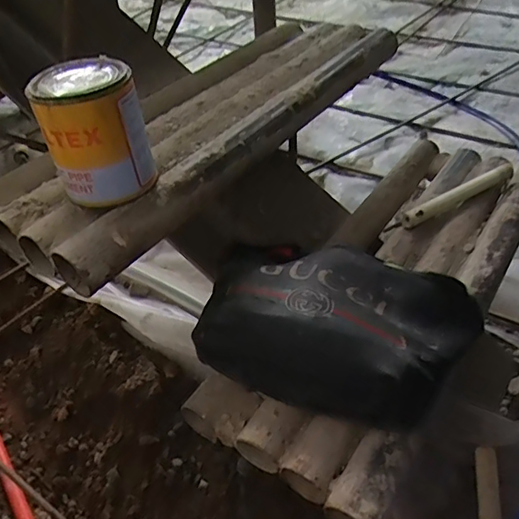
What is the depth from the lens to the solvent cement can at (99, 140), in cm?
42.7
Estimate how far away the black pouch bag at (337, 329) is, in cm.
47.9
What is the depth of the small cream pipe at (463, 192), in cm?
65.2
